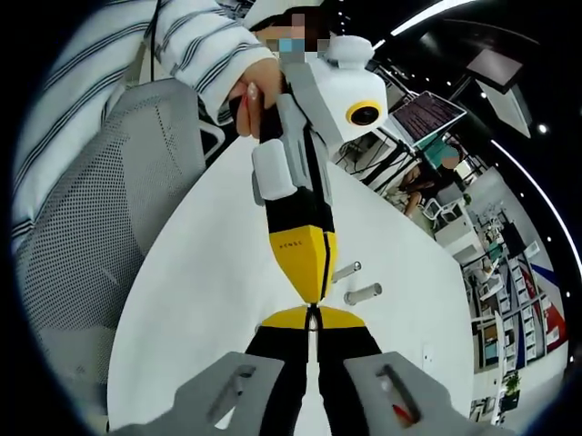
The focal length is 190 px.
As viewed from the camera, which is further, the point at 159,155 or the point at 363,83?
the point at 159,155

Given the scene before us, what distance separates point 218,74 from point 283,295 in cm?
26.7

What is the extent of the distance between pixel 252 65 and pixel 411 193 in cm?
230.5

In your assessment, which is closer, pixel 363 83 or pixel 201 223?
pixel 363 83

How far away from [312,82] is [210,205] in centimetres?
22.9

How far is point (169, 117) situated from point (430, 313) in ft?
2.317

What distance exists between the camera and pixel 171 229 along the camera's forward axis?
8.30 inches

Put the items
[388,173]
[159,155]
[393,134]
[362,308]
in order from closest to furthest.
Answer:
[159,155], [362,308], [393,134], [388,173]

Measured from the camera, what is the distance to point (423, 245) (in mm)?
594

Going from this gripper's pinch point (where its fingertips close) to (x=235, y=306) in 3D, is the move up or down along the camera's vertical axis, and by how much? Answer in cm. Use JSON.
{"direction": "down", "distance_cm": 4.1}

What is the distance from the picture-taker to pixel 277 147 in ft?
0.310

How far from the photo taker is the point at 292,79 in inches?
4.04

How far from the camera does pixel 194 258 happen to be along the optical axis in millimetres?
211

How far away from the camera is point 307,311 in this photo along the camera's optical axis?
0.107 m

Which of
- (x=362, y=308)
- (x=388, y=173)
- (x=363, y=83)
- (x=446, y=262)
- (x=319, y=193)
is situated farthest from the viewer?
(x=388, y=173)

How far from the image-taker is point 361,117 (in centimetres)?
12.3

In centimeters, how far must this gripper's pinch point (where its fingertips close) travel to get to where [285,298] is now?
13.4

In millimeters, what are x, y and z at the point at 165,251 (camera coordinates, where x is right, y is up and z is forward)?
(-172, -36, 193)

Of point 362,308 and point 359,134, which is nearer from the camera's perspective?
point 359,134

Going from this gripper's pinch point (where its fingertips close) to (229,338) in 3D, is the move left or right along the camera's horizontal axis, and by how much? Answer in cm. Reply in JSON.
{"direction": "left", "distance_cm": 9.0}

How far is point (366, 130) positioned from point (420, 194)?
2208 millimetres

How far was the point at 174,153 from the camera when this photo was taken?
217mm

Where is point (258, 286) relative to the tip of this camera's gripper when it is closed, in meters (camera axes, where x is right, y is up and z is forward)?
(-0.063, -0.022, 0.113)

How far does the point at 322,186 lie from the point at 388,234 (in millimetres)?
411

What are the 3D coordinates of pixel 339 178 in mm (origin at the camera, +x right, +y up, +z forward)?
(97, 119, 504)

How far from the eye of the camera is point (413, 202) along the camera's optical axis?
1933mm

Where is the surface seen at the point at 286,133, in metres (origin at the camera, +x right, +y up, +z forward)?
(-0.009, 0.049, 0.098)
